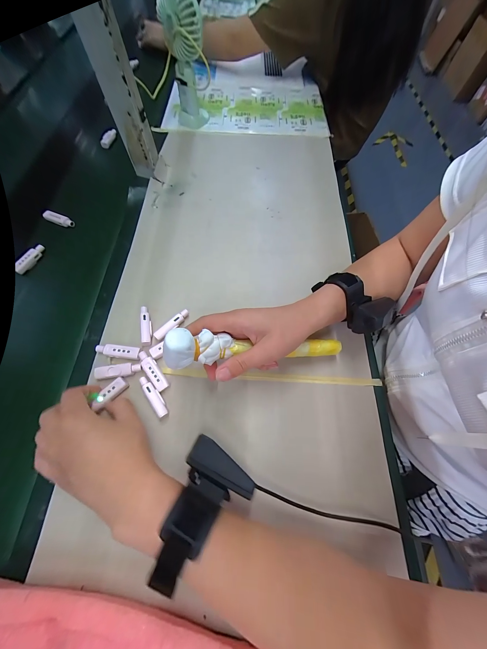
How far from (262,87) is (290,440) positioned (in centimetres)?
84.9

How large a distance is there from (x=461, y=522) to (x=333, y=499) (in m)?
0.201

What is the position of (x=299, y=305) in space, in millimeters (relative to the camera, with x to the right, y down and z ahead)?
(64, -21, 262)

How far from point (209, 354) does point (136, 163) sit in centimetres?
41.0

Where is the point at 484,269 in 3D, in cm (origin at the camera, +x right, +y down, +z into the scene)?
(19.0, -4.4, 18.0)

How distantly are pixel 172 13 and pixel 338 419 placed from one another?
67.6 cm

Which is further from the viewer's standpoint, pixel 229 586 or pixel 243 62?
pixel 243 62

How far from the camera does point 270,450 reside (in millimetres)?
271

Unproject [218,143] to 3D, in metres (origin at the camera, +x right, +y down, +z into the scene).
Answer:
(-0.058, -0.412, 0.519)

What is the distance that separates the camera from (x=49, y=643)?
19.7 centimetres

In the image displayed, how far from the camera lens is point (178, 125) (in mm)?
551

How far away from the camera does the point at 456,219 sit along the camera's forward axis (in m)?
0.223

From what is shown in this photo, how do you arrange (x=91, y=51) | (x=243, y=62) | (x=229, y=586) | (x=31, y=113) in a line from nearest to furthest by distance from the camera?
(x=229, y=586) → (x=91, y=51) → (x=243, y=62) → (x=31, y=113)

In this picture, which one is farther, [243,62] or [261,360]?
[243,62]

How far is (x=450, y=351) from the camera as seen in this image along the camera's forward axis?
19.7 centimetres

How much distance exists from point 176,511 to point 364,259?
37.1 centimetres

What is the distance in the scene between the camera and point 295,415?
0.291 m

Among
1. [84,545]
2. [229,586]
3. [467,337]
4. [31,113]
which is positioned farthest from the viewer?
[31,113]

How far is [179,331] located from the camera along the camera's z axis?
0.219 m

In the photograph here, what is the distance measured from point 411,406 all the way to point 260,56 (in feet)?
2.963

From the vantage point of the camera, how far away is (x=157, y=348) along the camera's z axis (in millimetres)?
303

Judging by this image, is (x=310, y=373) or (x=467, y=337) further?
(x=310, y=373)

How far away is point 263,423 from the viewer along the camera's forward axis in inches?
11.23
